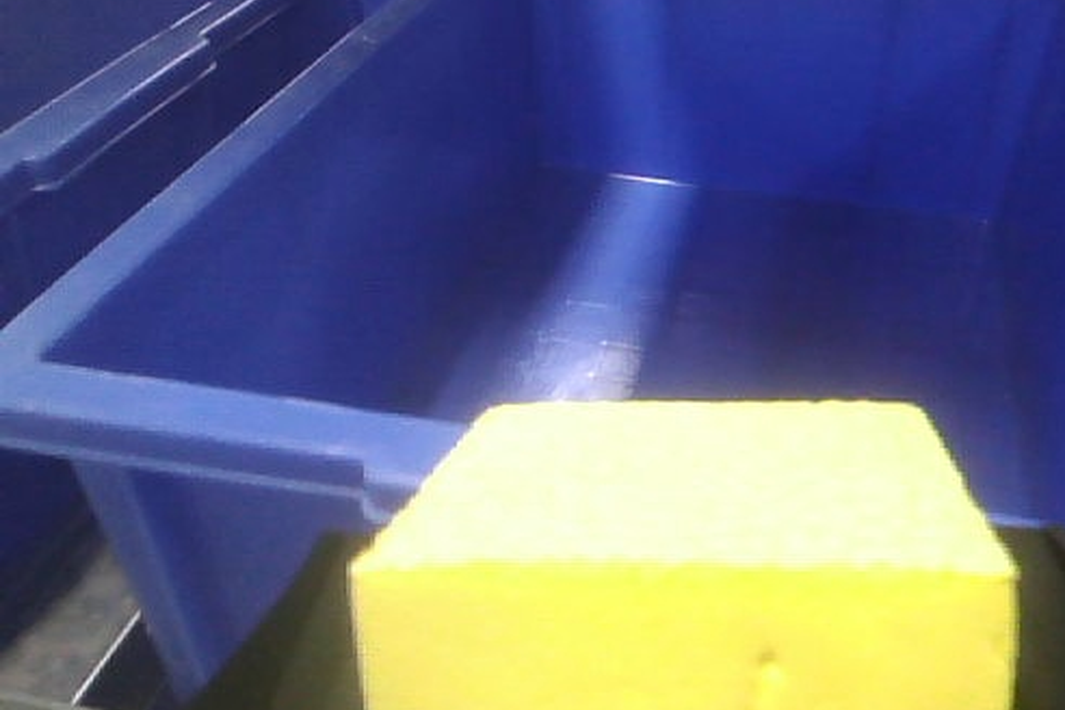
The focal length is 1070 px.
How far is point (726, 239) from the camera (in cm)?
67.4
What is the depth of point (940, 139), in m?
0.69
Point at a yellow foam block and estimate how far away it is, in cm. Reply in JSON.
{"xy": [665, 633], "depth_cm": 7.6}
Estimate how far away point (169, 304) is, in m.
0.35
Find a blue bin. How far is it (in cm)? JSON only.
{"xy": [628, 156], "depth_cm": 72.9}
